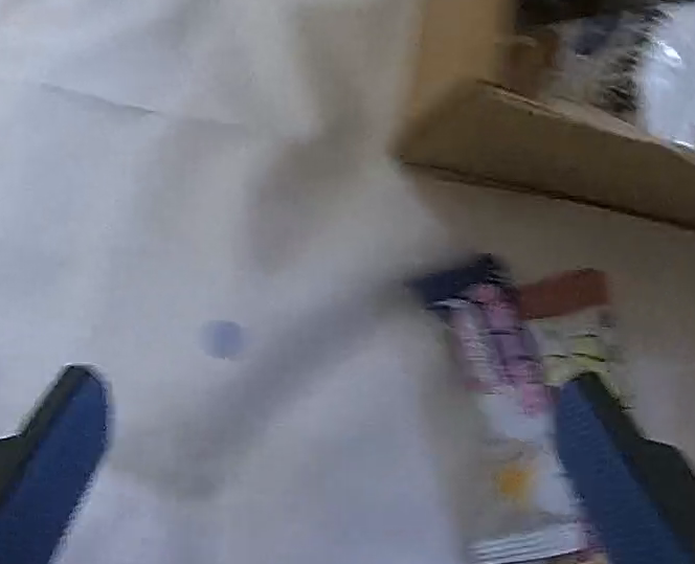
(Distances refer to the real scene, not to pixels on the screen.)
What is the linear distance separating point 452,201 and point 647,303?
0.074 m

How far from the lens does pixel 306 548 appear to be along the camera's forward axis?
16.8cm

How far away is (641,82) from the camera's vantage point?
0.124 metres

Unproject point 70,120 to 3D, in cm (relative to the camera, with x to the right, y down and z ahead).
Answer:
(-8.6, -4.9, 18.3)

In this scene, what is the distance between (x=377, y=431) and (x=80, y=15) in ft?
0.550

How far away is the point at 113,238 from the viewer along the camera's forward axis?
0.583 ft

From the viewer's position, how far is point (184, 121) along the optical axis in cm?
18.7

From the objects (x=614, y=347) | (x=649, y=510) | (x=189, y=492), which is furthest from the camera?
(x=614, y=347)

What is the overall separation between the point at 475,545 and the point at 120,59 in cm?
18.5

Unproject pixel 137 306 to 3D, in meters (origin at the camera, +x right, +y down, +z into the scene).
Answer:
(-0.059, 0.008, 0.175)

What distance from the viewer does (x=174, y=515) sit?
165 millimetres

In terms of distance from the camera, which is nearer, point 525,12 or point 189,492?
point 189,492

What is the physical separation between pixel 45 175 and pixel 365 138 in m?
0.100

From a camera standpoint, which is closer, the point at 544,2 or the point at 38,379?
the point at 38,379

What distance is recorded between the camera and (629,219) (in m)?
0.202

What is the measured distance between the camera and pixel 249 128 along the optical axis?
0.624 feet

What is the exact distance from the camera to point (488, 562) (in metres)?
0.170

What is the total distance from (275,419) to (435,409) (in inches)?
1.78

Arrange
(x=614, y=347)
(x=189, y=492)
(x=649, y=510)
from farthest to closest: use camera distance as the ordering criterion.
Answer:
(x=614, y=347) → (x=189, y=492) → (x=649, y=510)

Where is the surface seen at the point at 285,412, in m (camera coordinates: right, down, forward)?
(-0.017, 0.036, 0.175)

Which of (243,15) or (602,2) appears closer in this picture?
(602,2)

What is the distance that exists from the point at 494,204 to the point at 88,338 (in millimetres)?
128

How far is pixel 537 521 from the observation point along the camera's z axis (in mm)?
167
